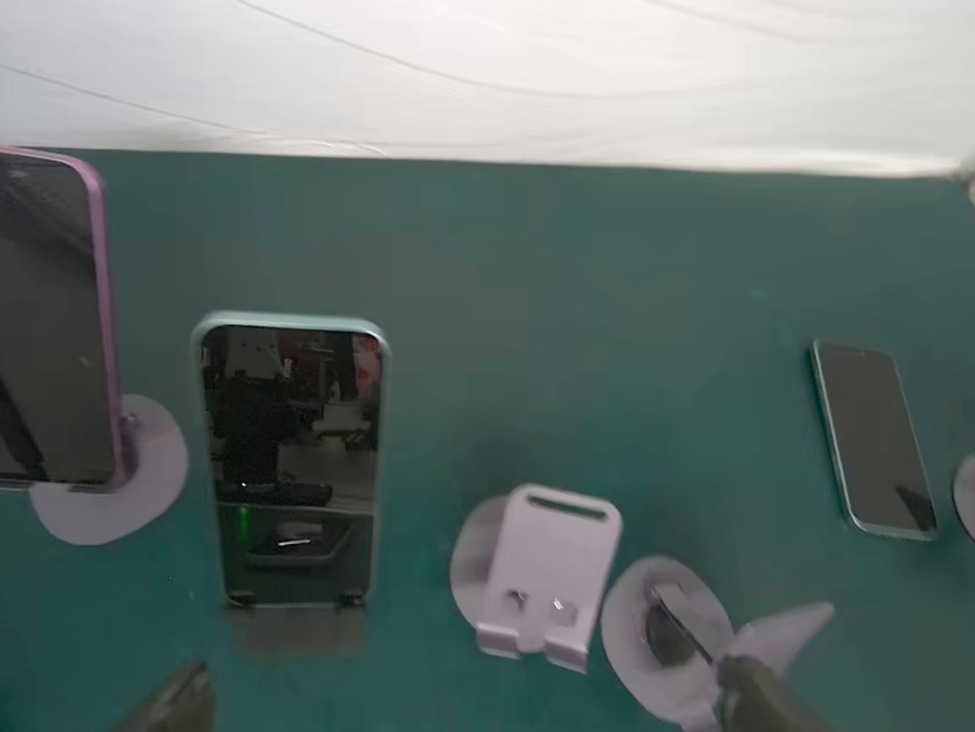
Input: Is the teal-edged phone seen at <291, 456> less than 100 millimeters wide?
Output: yep
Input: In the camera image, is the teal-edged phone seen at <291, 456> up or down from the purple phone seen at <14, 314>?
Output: down
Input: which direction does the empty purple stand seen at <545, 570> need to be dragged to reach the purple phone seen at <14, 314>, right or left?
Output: left
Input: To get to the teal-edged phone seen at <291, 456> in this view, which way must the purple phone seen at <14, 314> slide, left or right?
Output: right
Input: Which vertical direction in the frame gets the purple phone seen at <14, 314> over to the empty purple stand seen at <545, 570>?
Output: down
